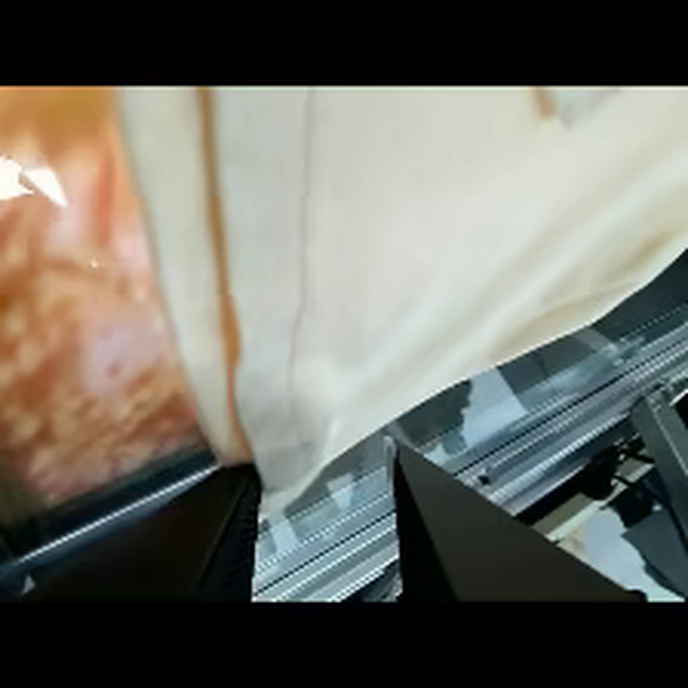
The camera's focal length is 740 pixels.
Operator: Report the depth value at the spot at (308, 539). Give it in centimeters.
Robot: 34.4 centimeters
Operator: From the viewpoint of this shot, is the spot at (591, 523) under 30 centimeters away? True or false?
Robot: false
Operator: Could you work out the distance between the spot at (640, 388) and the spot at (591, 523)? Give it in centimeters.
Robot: 27.7 centimeters
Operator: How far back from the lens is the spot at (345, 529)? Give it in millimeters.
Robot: 357 millimeters
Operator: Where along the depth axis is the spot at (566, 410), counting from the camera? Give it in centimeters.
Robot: 44.7 centimeters
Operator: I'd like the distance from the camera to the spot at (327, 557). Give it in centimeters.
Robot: 35.7 centimeters
